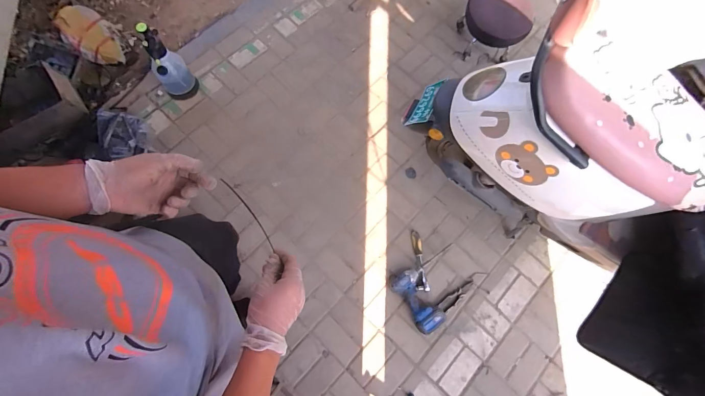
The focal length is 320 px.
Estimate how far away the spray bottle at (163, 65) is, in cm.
135.9
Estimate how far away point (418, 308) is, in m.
1.257
